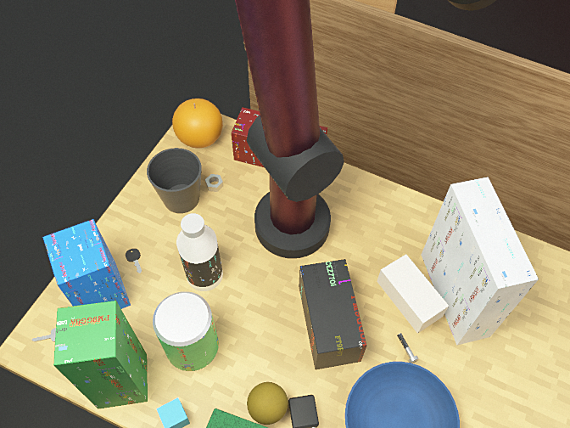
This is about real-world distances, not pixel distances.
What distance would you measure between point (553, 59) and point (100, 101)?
6.118 ft

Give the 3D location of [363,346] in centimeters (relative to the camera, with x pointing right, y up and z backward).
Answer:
(10.4, -17.5, -79.1)

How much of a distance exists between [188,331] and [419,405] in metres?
0.330

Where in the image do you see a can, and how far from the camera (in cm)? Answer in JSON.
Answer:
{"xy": [186, 330], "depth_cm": 75.9}

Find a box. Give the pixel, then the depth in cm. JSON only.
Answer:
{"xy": [85, 266], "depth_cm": 78.3}

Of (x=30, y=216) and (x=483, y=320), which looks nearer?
(x=483, y=320)

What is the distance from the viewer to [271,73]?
61.5 centimetres

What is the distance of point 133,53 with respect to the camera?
8.118 feet

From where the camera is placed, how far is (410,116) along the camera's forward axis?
121.1 cm

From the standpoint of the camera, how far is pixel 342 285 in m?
0.837

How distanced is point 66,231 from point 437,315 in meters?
0.523

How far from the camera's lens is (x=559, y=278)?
92.1 centimetres

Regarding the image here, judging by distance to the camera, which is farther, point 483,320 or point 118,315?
point 483,320

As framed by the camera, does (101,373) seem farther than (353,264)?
No

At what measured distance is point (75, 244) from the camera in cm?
79.9

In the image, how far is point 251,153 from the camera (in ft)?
3.293

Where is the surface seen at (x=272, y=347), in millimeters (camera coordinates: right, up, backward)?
(-17, -191, -861)

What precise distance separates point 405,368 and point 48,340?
50.2cm

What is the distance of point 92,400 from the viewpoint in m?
0.781
